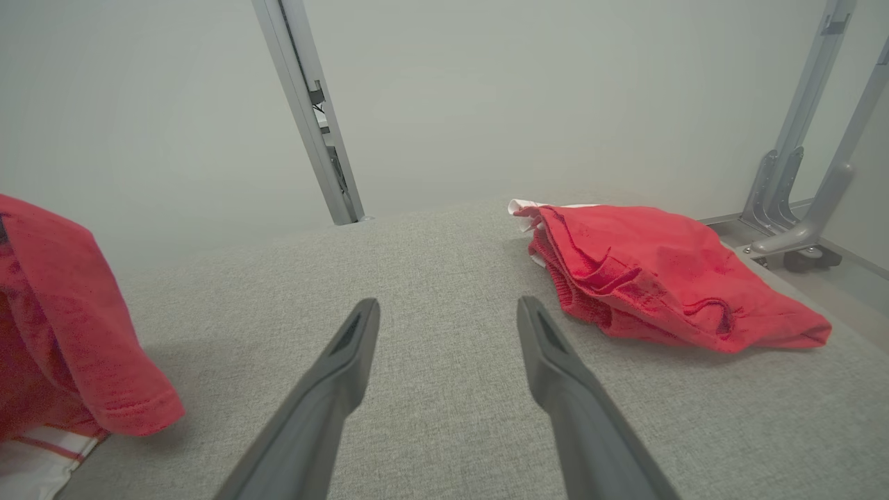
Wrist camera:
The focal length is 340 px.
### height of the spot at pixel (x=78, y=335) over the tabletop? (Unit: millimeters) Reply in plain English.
It's 78 millimetres up.

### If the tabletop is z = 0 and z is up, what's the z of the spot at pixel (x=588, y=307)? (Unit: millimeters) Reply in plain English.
Its height is 19 millimetres.

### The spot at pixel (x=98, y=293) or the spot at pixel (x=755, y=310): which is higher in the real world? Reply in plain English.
It's the spot at pixel (x=98, y=293).

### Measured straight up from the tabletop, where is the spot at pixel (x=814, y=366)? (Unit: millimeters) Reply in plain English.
It's 0 millimetres up.

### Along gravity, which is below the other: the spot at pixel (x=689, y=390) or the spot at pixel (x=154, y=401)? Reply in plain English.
The spot at pixel (x=689, y=390) is lower.

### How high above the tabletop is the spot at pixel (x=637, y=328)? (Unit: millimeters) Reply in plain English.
Its height is 22 millimetres.

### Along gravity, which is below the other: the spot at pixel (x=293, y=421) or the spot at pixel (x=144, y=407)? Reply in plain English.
The spot at pixel (x=144, y=407) is lower.

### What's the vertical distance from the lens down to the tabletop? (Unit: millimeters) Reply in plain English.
The camera is at 170 millimetres.

